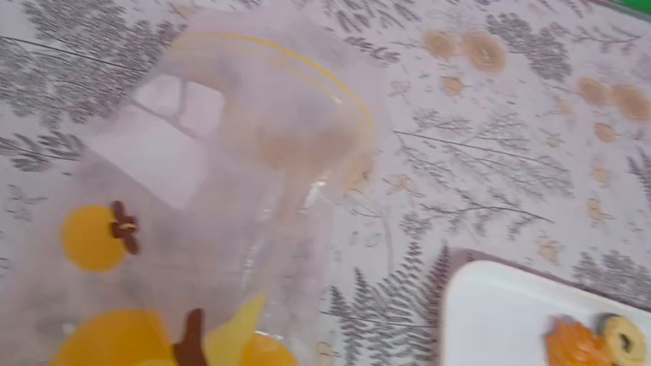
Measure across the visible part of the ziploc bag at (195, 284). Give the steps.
True span ≈ 15.0 cm
Edges: (32, 240), (314, 317)
Span in pixels = √((314 - 32)² + (317 - 240)²) = 292 px
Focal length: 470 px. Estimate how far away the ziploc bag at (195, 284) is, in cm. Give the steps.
Distance = focal length · true span / span in pixels = 470 · 15.0 / 292 = 24.1 cm
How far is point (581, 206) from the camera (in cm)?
33.5
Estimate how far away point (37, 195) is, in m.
0.25
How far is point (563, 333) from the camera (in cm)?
28.0
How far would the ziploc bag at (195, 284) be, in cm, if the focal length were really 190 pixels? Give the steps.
Distance = focal length · true span / span in pixels = 190 · 15.0 / 292 = 9.8 cm
